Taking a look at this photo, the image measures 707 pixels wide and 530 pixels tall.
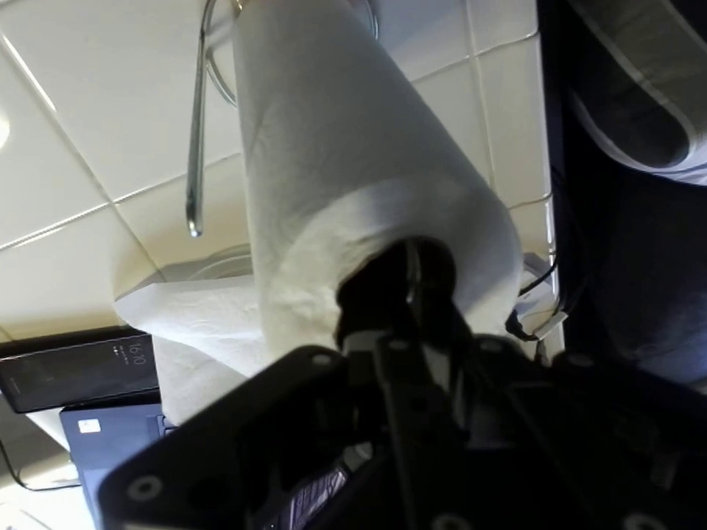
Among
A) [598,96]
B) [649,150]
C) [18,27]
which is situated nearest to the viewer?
[18,27]

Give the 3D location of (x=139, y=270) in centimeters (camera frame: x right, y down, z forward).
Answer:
(-18.9, 0.5, 46.4)

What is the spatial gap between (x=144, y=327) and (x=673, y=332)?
0.837m

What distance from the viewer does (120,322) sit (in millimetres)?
491

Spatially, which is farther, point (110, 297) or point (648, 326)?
point (648, 326)

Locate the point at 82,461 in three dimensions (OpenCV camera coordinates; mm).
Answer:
(-294, 214, 566)

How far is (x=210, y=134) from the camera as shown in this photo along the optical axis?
408 millimetres

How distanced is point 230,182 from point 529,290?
0.313m

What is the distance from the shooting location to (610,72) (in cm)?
74.4

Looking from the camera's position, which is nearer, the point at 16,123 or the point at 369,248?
the point at 369,248

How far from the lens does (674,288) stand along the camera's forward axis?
89.7 centimetres

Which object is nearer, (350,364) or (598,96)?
(350,364)

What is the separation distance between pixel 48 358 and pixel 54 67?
26.6 cm

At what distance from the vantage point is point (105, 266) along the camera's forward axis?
45.4 centimetres

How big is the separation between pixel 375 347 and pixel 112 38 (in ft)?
1.081

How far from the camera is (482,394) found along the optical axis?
11.7 centimetres

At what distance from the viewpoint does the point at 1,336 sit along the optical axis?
1.534 ft

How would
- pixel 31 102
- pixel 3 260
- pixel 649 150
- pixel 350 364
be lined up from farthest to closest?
pixel 649 150 → pixel 3 260 → pixel 31 102 → pixel 350 364

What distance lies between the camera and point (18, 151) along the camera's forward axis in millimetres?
381

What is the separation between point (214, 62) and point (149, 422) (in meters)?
0.374

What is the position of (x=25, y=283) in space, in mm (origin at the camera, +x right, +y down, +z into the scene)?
(-281, 15, 444)

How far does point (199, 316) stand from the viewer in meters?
0.459

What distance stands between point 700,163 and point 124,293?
65.6cm
